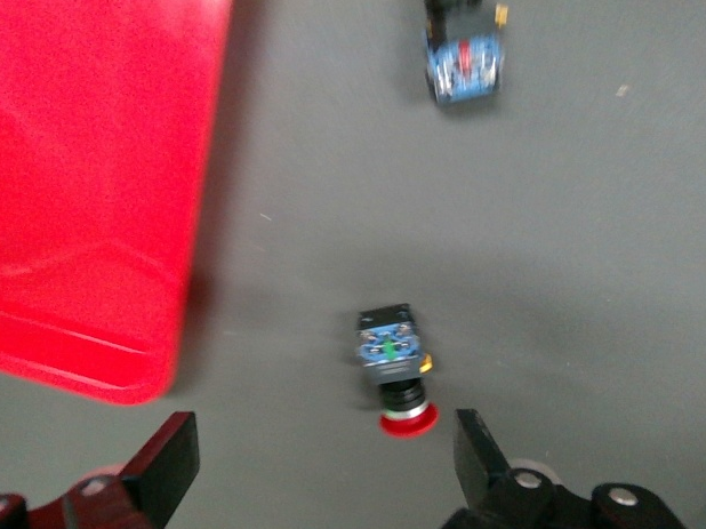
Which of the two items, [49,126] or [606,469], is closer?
[49,126]

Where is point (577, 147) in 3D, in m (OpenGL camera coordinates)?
(0.124, 0.064, -0.243)

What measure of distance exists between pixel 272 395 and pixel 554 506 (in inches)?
9.34

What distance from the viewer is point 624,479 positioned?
301 millimetres

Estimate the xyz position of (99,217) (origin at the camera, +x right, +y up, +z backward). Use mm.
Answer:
(-161, 30, -281)

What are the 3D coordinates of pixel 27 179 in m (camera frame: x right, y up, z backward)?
(-0.204, 0.053, -0.278)

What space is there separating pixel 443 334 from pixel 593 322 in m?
0.092

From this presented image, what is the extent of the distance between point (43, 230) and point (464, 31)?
0.920ft

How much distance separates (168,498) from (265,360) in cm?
17.4

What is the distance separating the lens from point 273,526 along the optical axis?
34.4cm

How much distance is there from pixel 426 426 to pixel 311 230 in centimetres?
14.3

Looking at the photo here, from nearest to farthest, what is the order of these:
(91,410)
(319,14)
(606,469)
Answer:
(319,14)
(606,469)
(91,410)

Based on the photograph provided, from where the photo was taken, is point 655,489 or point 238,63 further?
point 655,489

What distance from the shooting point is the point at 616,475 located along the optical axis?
0.300 meters

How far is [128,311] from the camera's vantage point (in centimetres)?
29.9

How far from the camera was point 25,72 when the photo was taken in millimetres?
259

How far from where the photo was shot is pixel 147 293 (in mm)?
293

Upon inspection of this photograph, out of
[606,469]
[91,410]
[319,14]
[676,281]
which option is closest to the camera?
[319,14]

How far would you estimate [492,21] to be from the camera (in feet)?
0.706

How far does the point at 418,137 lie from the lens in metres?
0.250

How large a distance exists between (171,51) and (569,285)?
26.7 centimetres

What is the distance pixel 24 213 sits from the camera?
0.285 meters
